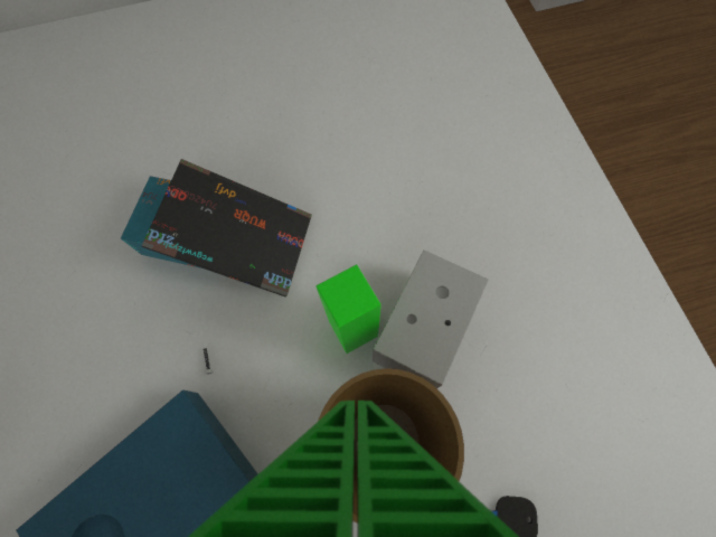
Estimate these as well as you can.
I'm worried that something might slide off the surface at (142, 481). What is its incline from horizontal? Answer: 0°
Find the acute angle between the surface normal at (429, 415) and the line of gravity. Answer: 82°
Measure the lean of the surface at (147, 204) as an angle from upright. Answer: 90°
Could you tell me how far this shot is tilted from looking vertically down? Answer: 21°
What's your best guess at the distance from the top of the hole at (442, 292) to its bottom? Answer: 0.3 cm
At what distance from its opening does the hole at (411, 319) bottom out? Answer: 0.4 cm
